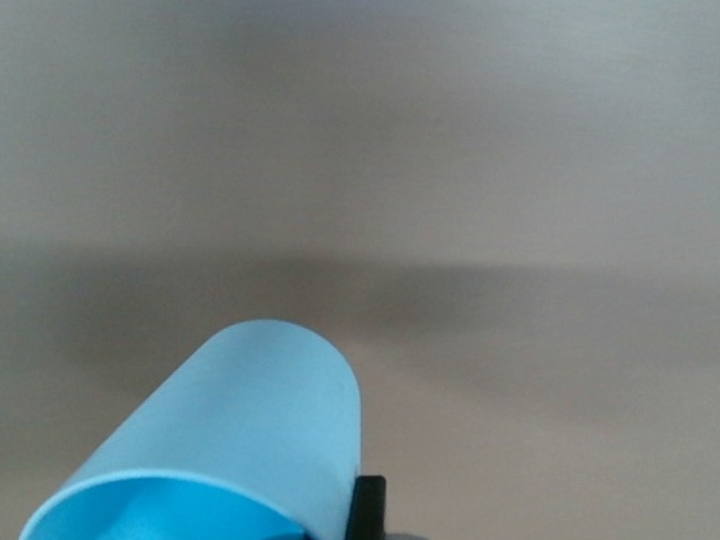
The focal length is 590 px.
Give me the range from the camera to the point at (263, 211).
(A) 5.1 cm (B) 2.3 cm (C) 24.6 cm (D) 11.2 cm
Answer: C
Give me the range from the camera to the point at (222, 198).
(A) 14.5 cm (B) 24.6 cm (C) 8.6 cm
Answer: B
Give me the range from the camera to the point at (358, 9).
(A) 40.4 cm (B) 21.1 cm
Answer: B
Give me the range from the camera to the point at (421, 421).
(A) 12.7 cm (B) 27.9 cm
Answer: B
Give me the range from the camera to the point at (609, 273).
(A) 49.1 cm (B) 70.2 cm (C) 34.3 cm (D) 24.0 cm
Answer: D
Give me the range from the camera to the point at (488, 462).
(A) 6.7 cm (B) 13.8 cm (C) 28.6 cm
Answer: C
